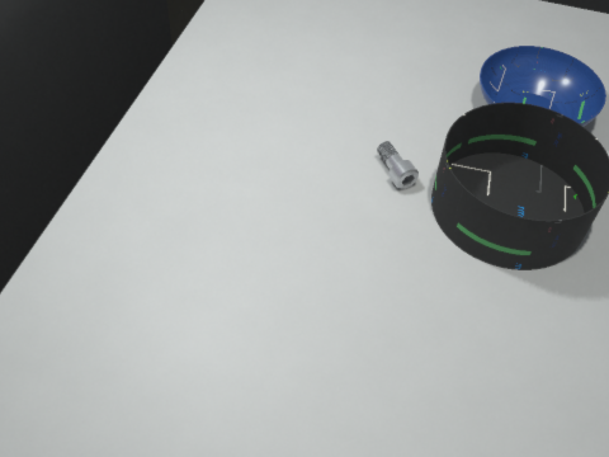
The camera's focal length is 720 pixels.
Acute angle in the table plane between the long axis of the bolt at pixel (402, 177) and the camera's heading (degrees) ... 27 deg
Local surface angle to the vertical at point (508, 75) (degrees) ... 49 deg
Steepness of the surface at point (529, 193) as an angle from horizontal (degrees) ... 0 deg
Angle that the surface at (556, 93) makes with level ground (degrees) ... 34 deg
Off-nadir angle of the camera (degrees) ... 40 deg
